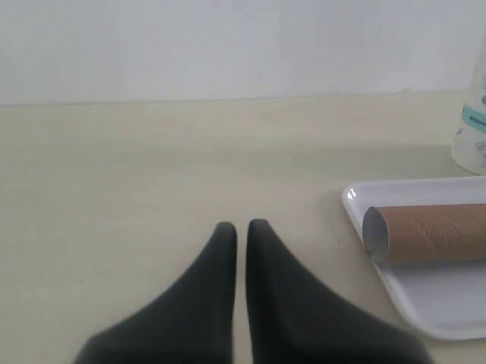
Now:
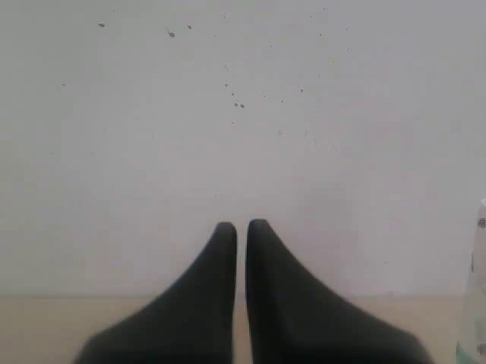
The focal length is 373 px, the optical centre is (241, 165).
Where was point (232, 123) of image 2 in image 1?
out of view
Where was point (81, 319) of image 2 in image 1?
[126, 114]
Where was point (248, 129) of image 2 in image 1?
out of view
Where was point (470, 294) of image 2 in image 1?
[484, 51]
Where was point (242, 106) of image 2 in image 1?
out of view
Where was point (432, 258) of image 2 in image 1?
[455, 47]
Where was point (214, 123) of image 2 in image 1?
out of view
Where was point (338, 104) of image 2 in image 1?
out of view
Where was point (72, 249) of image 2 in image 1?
[105, 52]
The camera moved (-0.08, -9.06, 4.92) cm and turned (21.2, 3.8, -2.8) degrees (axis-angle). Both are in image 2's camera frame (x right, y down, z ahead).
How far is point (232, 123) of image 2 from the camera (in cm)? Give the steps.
Match in image 1: out of view, so can't triangulate
Depth ≈ 54.0 cm
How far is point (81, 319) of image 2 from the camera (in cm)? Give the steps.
Match in image 1: (126, 114)
Lens distortion: small
Without the rotation = (126, 114) rotated by (-21.2, -3.8, 2.8) degrees = (95, 248)
Disparity in y = 248 - 319 = -71 px
Pixels from centre = 248 - 165 = 83 px
Depth = (focal length * move down - pixels from centre * move ahead) / disparity = (373 * (-9.06) - 83 * 4.92) / (-71) = (-3379.38 - 408.36) / (-71) = -3787.74 / (-71) = 53.3 cm
